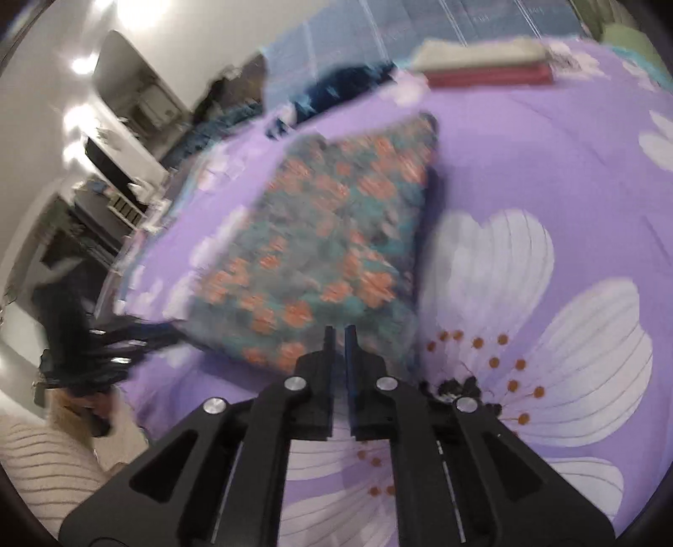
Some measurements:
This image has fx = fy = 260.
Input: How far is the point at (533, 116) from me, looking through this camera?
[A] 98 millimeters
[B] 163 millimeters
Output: [B]
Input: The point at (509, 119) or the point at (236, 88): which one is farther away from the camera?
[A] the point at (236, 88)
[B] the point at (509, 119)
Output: [A]
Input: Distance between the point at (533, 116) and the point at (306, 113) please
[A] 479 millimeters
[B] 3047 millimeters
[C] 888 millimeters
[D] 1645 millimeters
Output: [A]
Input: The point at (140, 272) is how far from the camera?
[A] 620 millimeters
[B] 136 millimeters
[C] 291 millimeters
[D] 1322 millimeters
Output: [A]
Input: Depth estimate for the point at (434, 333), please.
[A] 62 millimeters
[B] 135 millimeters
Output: [B]
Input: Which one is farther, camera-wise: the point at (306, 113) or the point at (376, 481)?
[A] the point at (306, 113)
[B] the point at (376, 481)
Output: [A]
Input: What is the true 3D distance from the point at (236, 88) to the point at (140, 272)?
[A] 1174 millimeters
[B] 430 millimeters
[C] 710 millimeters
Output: [A]
